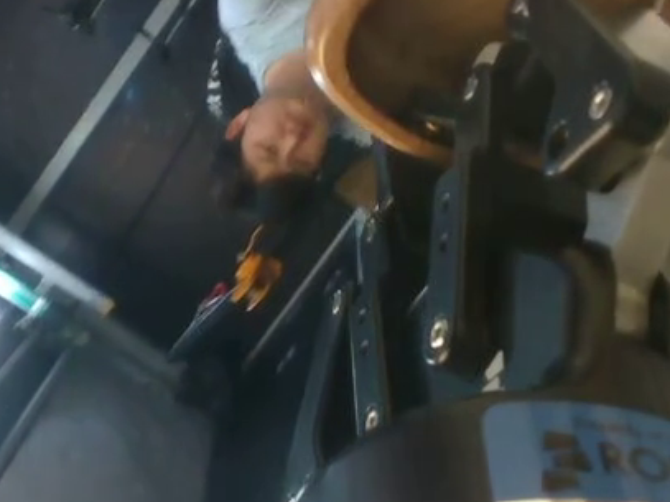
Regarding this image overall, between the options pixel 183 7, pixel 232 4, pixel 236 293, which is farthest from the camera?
pixel 183 7

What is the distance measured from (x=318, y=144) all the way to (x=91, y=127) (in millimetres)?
2600

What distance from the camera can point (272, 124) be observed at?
186.8 centimetres

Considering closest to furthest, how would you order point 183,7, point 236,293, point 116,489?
point 236,293 < point 116,489 < point 183,7

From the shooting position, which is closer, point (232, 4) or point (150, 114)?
point (232, 4)

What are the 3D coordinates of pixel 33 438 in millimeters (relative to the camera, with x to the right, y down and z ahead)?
(-1014, 632, 3354)

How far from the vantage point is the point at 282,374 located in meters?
4.307

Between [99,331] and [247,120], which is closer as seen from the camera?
[247,120]

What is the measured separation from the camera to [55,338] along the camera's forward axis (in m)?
4.012

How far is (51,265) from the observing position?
4.012 metres

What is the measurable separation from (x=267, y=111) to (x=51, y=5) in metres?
2.688

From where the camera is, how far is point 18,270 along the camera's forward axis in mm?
4015

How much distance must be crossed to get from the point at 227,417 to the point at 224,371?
24.1 centimetres

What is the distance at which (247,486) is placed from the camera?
12.105 ft

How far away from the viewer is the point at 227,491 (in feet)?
12.330

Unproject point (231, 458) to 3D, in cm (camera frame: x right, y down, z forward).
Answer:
(-41.5, 83.0, 398.9)

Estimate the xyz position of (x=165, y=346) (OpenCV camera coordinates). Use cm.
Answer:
(-75.3, 42.4, 442.1)

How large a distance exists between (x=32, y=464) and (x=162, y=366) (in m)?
1.045

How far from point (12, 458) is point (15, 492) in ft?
0.516

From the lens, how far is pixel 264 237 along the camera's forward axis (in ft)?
9.744

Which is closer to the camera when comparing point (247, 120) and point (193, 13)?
point (247, 120)

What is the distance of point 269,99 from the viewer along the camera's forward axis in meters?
1.899

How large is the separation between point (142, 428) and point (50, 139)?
133.6 centimetres
